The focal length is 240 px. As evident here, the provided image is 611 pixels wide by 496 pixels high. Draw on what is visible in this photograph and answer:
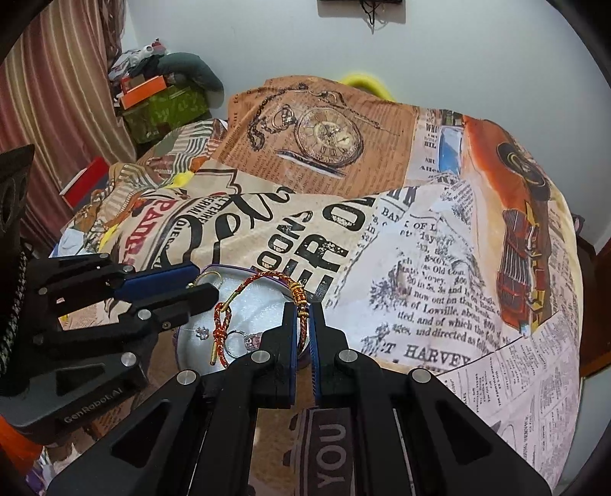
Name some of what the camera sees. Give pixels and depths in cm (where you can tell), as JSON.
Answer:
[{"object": "red bracelet", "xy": [264, 282]}, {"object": "newspaper-print cloth", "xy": [420, 267], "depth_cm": 18.6}]

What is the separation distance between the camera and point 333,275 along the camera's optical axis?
0.19 metres

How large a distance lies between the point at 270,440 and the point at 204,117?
5.882 ft

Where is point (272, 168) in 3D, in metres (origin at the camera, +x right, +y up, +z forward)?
(-0.043, 0.141, 0.378)

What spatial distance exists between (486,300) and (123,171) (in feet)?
3.39

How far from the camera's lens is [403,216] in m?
0.23

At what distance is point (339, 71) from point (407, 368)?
1.29 meters

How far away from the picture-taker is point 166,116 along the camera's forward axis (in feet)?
3.54

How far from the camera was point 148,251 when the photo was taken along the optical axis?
217mm

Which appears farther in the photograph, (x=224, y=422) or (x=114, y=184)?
(x=114, y=184)

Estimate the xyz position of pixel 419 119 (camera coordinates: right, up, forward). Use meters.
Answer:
(0.302, 0.332, 0.463)

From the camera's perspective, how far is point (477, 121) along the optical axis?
0.39m

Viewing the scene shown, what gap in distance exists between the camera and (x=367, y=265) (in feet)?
0.64

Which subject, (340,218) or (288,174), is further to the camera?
(288,174)

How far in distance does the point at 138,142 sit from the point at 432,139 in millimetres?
1727

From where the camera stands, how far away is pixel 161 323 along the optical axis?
98 millimetres

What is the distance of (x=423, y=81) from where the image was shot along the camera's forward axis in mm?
789

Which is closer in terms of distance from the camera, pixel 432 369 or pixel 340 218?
pixel 432 369
